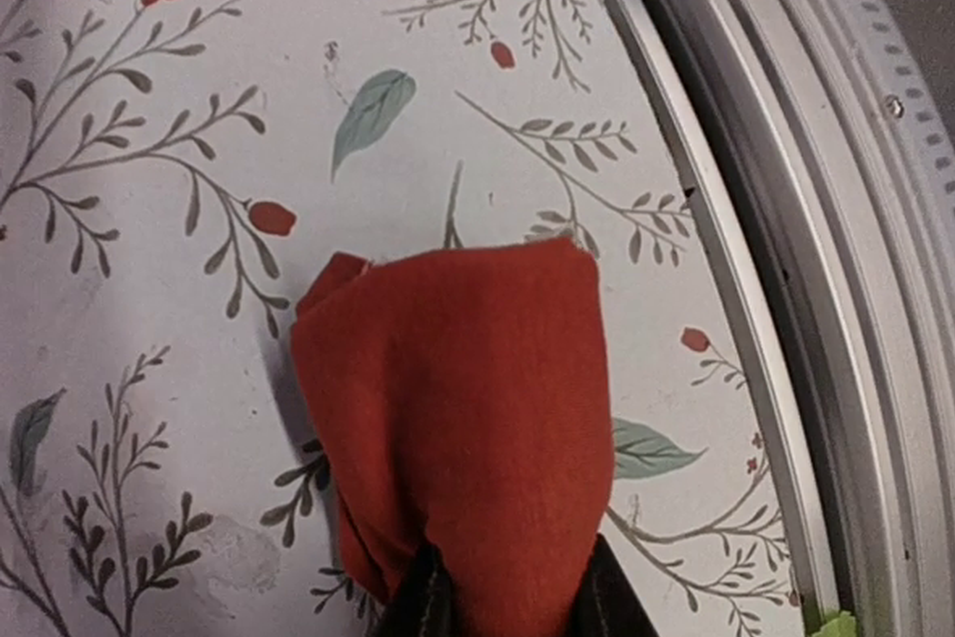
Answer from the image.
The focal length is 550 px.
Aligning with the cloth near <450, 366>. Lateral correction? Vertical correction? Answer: 9 mm to the left, 42 mm up
